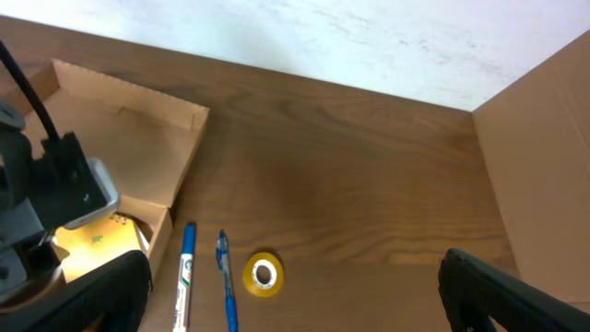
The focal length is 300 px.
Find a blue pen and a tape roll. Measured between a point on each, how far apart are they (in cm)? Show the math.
Blue pen: pixel (222, 252), depth ≈ 41.3 cm
Tape roll: pixel (261, 289), depth ≈ 39.8 cm
Gap across the image ≈ 7.1 cm
Depth gap = 41.3 − 39.8 = 1.5 cm
Total distance = √(gap across the image² + depth gap²) = √(7.1² + 1.5²) = 7.3 cm
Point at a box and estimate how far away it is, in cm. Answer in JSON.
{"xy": [138, 127], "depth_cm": 42.0}
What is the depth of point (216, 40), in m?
0.521
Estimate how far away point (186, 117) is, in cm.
42.6
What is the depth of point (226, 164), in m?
0.474
